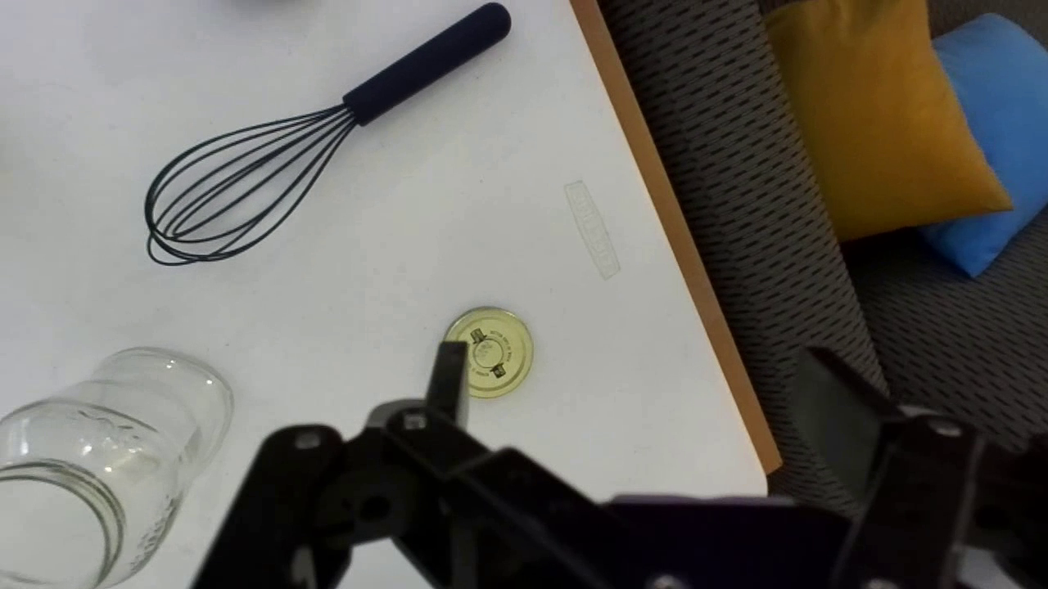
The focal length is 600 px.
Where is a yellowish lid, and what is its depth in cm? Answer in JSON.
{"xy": [489, 328], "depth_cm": 43.0}
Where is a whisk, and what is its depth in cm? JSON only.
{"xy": [227, 193], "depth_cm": 38.1}
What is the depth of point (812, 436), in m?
0.151
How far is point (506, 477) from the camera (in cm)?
9.2
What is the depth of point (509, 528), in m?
0.084
